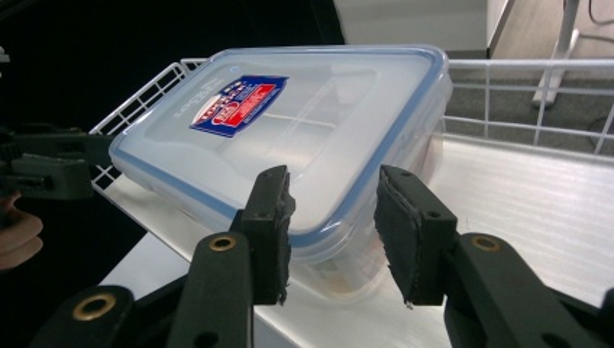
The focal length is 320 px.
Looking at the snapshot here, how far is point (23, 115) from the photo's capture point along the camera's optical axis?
866 millimetres

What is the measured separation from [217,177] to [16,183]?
16.2 centimetres

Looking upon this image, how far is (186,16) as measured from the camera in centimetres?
114.6

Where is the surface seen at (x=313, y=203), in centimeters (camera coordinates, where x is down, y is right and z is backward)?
(0.9, 0.2, -9.8)

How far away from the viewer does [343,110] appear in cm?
13.4

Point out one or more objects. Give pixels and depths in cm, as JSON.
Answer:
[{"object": "box lid", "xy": [290, 122], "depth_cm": 14.9}]

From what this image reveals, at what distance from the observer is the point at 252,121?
0.544ft

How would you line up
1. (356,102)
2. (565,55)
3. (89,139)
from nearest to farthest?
(356,102) → (89,139) → (565,55)

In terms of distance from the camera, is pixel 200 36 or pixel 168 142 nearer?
pixel 168 142

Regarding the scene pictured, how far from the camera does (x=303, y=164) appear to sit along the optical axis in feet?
0.382

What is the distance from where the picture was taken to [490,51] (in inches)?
59.07

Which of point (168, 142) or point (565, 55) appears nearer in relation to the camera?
point (168, 142)

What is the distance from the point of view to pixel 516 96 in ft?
4.287

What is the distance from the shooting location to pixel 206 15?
119.8 centimetres

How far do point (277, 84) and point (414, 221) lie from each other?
0.433 ft

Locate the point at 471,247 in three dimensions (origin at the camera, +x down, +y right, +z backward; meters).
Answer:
(0.016, 0.035, -0.066)

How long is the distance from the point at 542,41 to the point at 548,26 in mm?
118

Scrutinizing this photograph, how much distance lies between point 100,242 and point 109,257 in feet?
0.227
